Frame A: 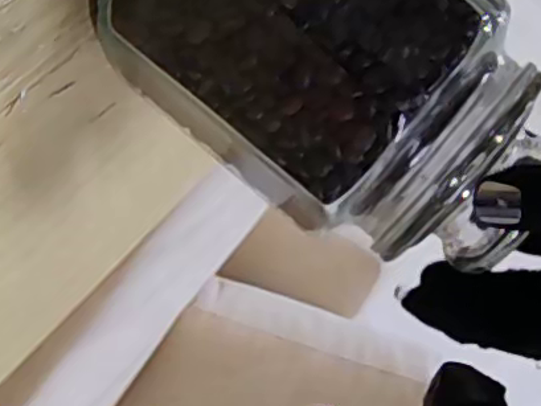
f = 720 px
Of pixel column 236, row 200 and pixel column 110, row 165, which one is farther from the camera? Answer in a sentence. Pixel column 236, row 200 is deeper.
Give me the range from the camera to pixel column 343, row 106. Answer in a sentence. Pixel column 343, row 106 sits about 238 millimeters away.
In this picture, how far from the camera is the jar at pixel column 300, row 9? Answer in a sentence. Its depth is about 236 millimeters.
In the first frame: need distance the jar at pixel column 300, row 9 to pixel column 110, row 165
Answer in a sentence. My estimate is 213 millimeters.
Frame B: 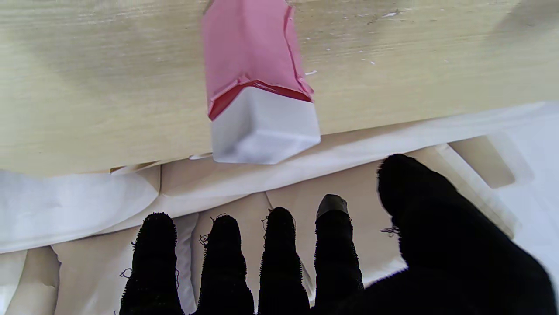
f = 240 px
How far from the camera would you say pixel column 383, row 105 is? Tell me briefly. 440 millimeters, roughly.
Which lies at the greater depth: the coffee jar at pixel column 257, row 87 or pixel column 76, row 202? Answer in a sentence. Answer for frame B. Pixel column 76, row 202 is further away.
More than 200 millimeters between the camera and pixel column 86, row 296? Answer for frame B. Yep.
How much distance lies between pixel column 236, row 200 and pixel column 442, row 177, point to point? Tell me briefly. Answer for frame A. Looks like 408 millimeters.
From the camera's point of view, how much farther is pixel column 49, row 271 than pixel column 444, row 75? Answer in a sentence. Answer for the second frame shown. That's about 156 millimeters.
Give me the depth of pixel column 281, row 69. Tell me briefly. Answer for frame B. Around 162 millimeters.
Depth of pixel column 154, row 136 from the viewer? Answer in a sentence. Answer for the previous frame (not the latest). I'd estimate 448 millimeters.
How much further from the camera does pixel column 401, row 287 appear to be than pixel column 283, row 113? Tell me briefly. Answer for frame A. Just about 374 millimeters.
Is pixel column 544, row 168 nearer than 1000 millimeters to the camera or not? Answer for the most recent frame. Yep.
